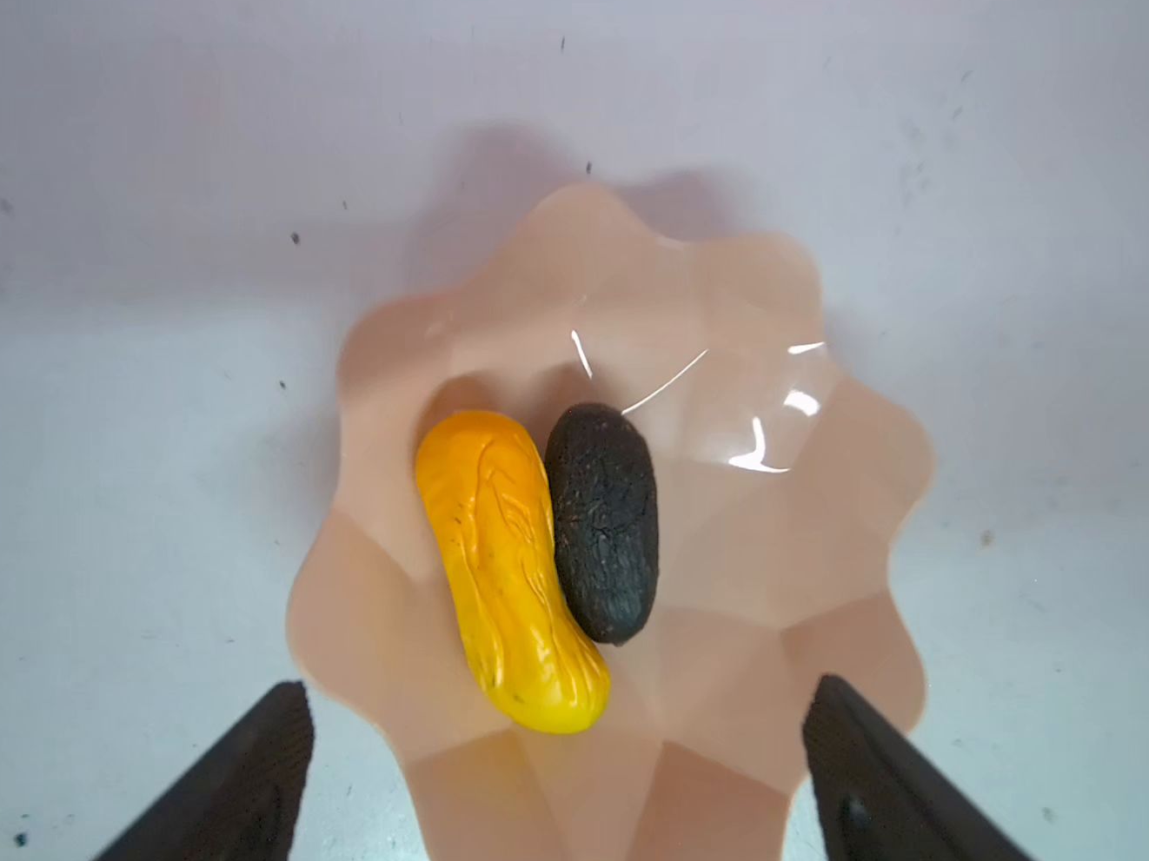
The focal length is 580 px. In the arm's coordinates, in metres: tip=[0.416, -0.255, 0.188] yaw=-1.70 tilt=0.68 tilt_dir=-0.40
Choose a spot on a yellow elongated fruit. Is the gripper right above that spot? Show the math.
Yellow elongated fruit: pixel (535, 663)
Spot straight below the gripper: (470, 601)
Gap right in the image ≈ 0.023 m
Gap up in the image ≈ -0.019 m
Image right, in the arm's axes = (cos(yaw), sin(yaw)) = (cos(-1.70), sin(-1.70)) = (-0.129, -0.992)
Image up, in the arm's axes = (-sin(yaw), cos(yaw)) = (0.992, -0.129)
Move = gap right × image right + gap up × image up = 0.023 × (-0.129, -0.992) + (-0.019) × (0.992, -0.129) = (-0.022, -0.020) m
Target = tip + move = (0.416, -0.255) + (-0.022, -0.020) = (0.394, -0.275) m
Distance to move = √((-0.022)² + (-0.020)²) = 0.030 m
Lined up (within 0.02 m)? 0.030 ≥ 0.02, so no
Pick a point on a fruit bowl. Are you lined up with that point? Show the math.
Fruit bowl: pixel (616, 315)
Spot straight below the gripper: (470, 601)
Gap right in the image ≈ 0.064 m
Gap up in the image ≈ 0.111 m
Image right, in the arm's axes = (cos(yaw), sin(yaw)) = (cos(-1.70), sin(-1.70)) = (-0.129, -0.992)
Image up, in the arm's axes = (-sin(yaw), cos(yaw)) = (0.992, -0.129)
Move = gap right × image right + gap up × image up = 0.064 × (-0.129, -0.992) + 0.111 × (0.992, -0.129) = (0.102, -0.078) m
Target = tip + move = (0.416, -0.255) + (0.102, -0.078) = (0.518, -0.333) m
Distance to move = √(0.102² + (-0.078)²) = 0.128 m
Lined up (within 0.02 m)? 0.128 ≥ 0.02, so no
